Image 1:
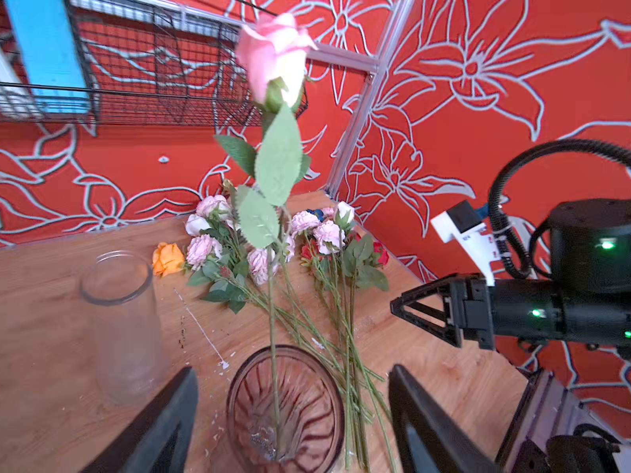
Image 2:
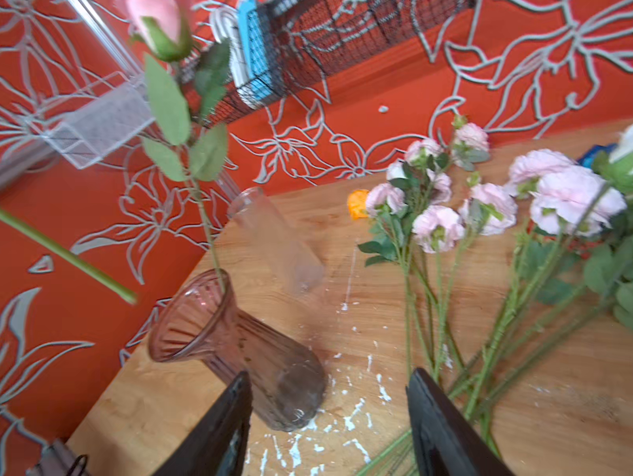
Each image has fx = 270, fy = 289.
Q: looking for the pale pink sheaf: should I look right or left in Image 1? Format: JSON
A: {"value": "left"}
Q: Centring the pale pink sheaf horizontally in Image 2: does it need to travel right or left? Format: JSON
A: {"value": "left"}
